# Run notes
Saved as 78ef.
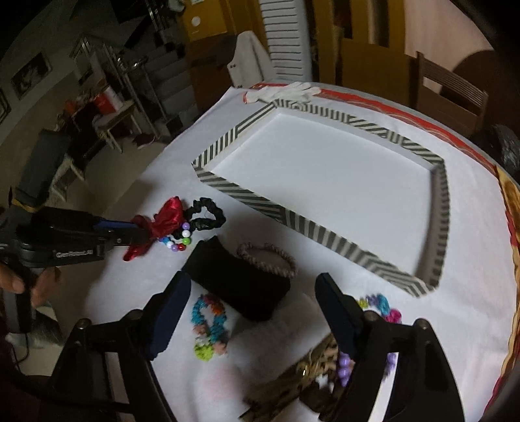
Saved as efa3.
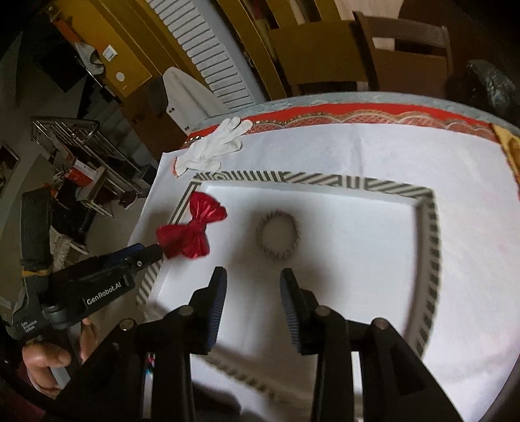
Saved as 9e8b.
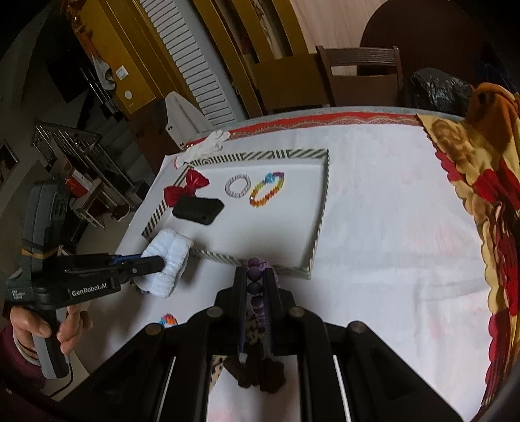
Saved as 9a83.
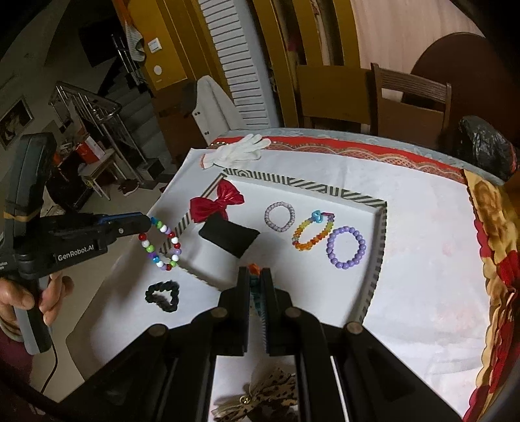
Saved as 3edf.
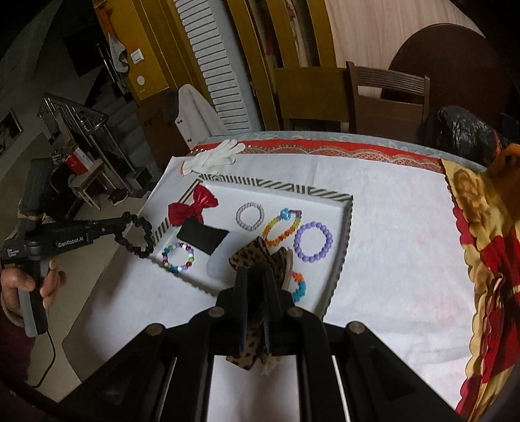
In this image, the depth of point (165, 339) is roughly 6.5 centimetres.
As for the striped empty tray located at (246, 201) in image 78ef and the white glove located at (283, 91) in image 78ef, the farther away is the white glove.
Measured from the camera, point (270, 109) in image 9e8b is 92.7 centimetres away.
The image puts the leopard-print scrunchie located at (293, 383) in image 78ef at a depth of 11.9 centimetres.
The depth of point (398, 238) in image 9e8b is 22.0 centimetres.
